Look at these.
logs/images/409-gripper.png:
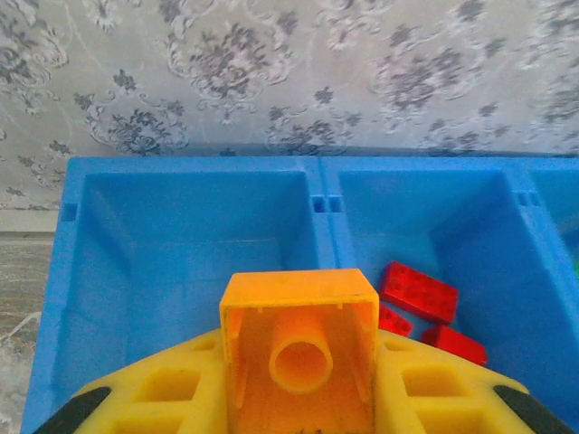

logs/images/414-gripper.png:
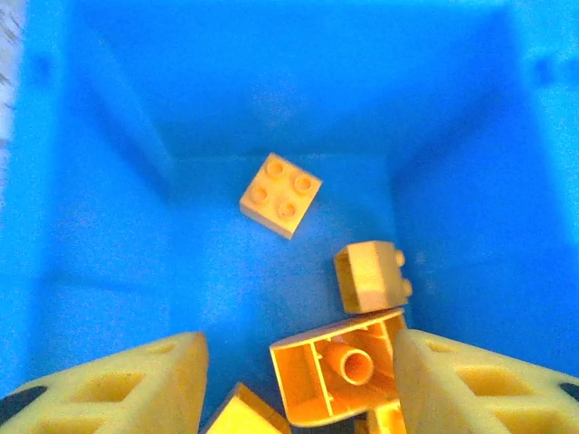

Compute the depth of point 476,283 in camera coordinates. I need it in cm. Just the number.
13.5

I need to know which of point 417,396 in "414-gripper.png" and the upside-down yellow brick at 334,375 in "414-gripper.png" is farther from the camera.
upside-down yellow brick at 334,375 in "414-gripper.png"

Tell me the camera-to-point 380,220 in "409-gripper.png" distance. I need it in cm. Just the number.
30.5

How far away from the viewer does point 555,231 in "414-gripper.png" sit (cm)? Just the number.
9.9

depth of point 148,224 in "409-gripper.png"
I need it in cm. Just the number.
26.6

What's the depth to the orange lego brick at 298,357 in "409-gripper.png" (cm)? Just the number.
7.7

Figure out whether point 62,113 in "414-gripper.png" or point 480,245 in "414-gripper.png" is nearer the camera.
point 62,113 in "414-gripper.png"

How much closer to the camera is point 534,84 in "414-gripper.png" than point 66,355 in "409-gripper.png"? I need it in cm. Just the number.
6.8

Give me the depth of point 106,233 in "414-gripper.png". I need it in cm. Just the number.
10.9

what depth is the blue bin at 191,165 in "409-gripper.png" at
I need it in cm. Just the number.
21.9

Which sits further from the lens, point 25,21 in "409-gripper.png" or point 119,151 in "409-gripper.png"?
point 119,151 in "409-gripper.png"

